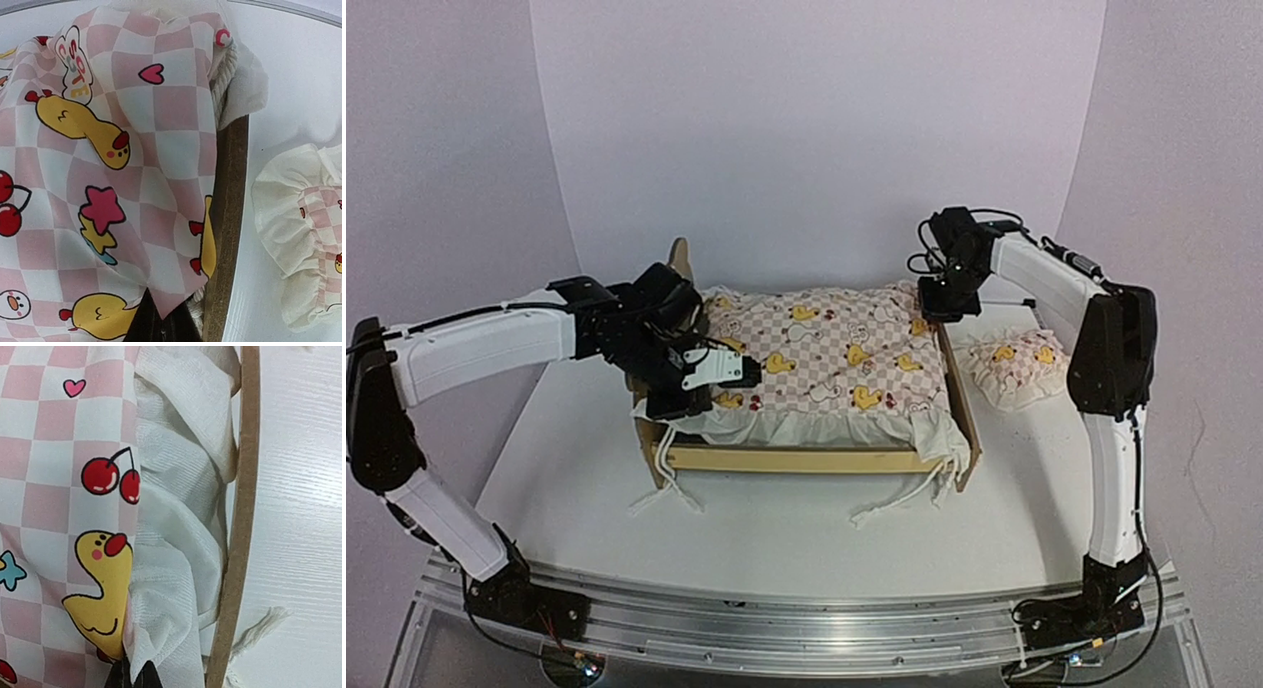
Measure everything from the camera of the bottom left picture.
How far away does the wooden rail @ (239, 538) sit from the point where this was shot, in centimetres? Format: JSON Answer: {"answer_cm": 13.7}
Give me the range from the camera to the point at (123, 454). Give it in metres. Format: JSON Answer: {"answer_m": 0.101}
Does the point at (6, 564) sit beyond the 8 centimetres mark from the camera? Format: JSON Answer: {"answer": true}
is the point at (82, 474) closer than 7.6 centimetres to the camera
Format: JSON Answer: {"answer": false}
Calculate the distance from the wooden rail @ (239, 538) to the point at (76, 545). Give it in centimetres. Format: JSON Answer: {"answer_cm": 7.6}
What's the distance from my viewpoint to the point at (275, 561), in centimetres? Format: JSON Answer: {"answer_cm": 22.7}
